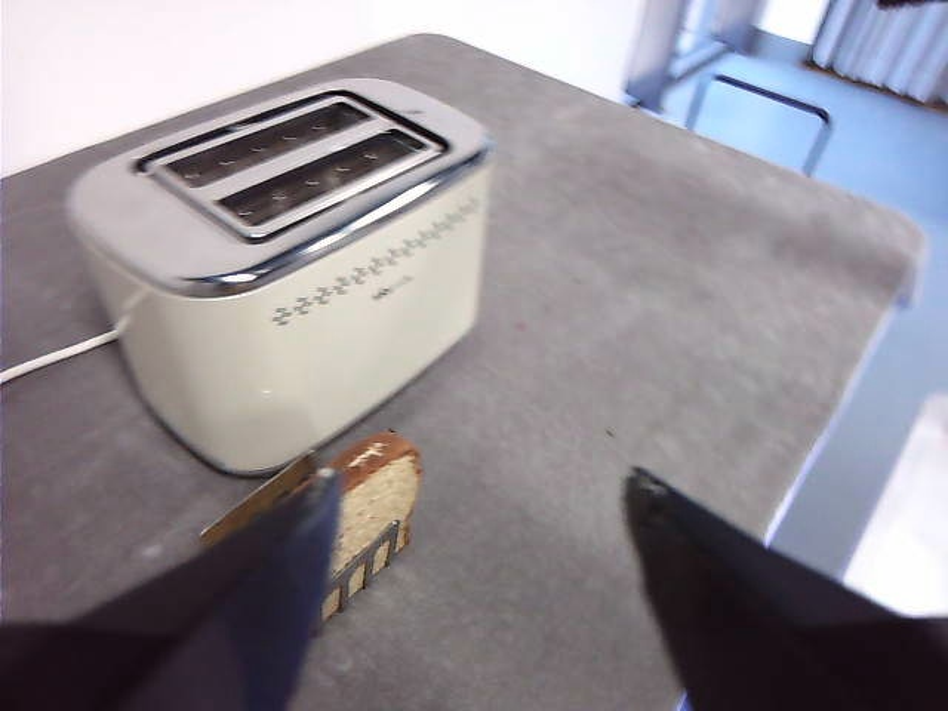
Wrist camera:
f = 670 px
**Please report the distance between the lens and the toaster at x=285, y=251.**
351mm

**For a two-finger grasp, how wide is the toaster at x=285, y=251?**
252mm

